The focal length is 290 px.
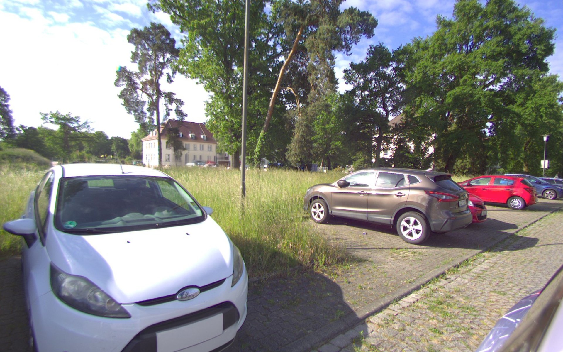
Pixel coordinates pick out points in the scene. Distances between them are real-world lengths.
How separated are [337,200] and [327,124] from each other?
50.6m

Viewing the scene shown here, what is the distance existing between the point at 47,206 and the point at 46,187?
0.75 metres

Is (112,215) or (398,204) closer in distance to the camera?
(112,215)

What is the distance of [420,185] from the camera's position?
6.37 meters

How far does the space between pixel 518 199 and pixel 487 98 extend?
1124 inches

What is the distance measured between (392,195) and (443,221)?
1.12 metres

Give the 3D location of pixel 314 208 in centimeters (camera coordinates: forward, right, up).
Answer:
(839, 107, -100)

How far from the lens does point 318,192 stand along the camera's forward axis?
8253 millimetres

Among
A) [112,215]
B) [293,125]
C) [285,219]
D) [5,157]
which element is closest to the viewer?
[112,215]

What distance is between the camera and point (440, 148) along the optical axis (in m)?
42.0

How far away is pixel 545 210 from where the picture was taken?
12772 millimetres

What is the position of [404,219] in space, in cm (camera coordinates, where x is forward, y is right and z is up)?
(645, 281, -100)

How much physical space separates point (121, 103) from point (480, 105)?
48624 millimetres

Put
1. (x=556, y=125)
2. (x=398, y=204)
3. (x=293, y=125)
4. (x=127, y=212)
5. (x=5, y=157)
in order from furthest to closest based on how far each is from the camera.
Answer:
1. (x=556, y=125)
2. (x=5, y=157)
3. (x=293, y=125)
4. (x=398, y=204)
5. (x=127, y=212)

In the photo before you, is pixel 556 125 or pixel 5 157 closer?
pixel 5 157

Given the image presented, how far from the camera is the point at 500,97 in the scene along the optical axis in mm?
37294

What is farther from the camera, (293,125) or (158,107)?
(158,107)

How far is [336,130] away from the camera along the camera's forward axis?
62.3 m

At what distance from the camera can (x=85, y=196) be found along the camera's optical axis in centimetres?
422

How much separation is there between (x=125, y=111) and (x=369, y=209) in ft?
144

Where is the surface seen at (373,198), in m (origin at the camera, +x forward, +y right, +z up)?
(7.02, 2.30, -0.60)

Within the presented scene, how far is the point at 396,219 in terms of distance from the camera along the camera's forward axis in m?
6.67

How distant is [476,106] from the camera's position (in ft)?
120
